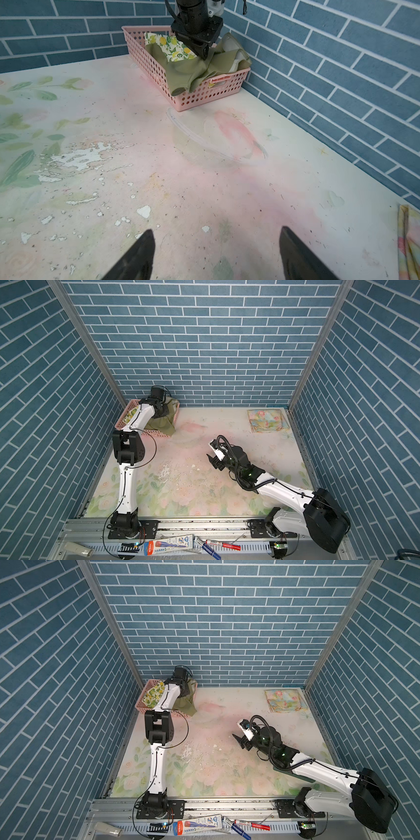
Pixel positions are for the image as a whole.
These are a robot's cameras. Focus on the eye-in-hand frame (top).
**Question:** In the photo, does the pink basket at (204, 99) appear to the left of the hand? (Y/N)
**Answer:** Y

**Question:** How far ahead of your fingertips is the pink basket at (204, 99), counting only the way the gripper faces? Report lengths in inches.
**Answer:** 16.0 inches

